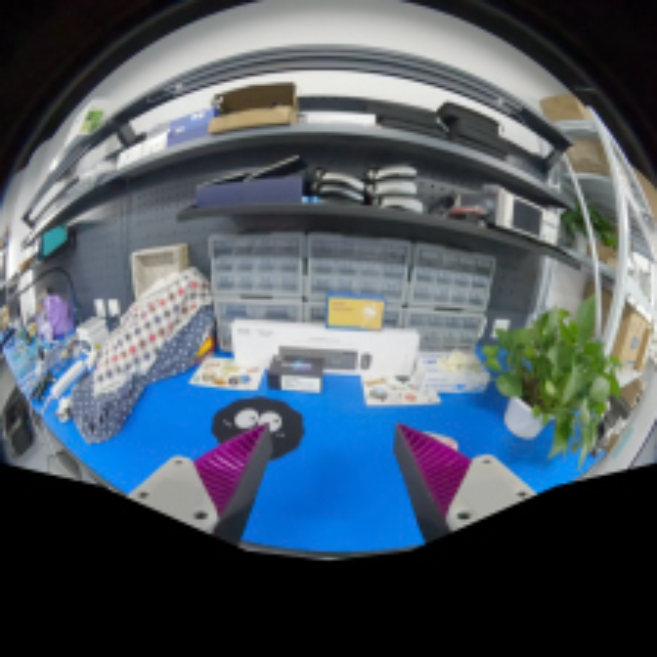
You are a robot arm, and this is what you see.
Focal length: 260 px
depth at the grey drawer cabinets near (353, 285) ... 71 centimetres
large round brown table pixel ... not in view
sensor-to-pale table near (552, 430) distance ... no pale table in view
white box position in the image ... (344, 359)
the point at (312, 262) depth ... 69 centimetres
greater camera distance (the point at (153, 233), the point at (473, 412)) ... the point at (153, 233)
